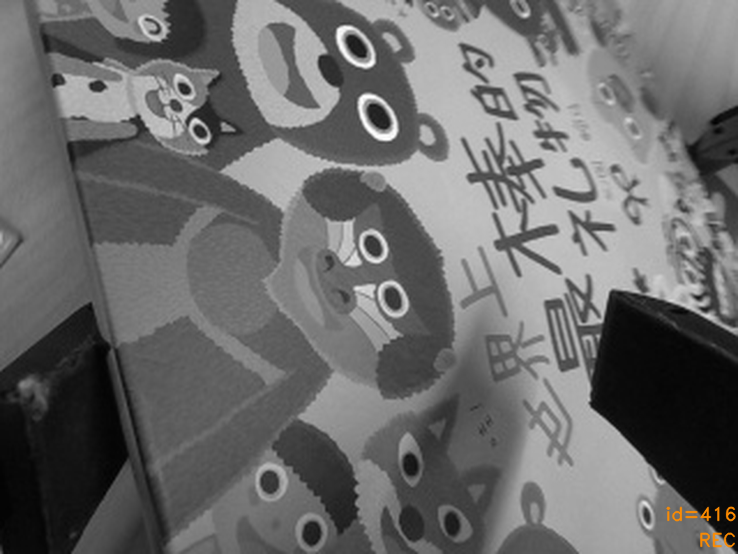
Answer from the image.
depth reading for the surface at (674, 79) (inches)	12.8
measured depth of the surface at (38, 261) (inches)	5.0
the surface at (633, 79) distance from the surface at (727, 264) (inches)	3.6
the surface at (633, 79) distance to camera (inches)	9.2
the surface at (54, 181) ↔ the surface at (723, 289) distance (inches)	9.6
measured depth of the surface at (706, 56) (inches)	14.0
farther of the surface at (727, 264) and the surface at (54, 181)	surface at (727, 264)
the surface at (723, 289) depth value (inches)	8.3
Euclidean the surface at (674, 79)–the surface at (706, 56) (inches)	2.2
